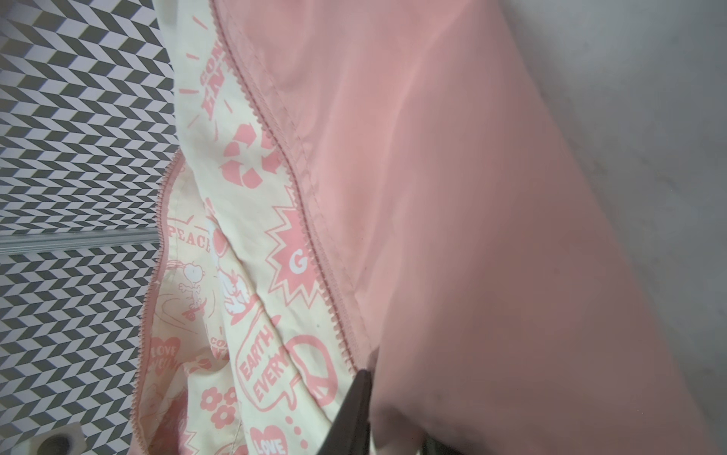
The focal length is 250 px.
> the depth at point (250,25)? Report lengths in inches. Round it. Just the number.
4
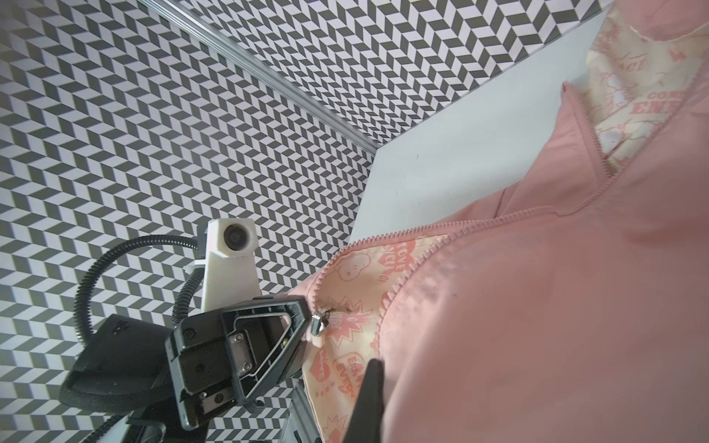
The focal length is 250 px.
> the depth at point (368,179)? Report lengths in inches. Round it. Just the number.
36
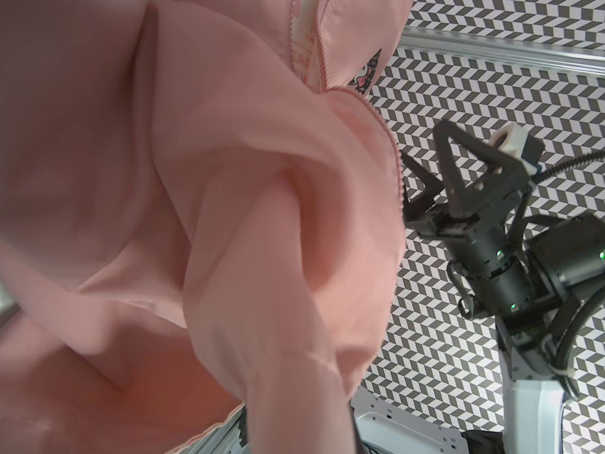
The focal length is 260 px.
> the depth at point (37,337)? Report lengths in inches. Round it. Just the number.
5
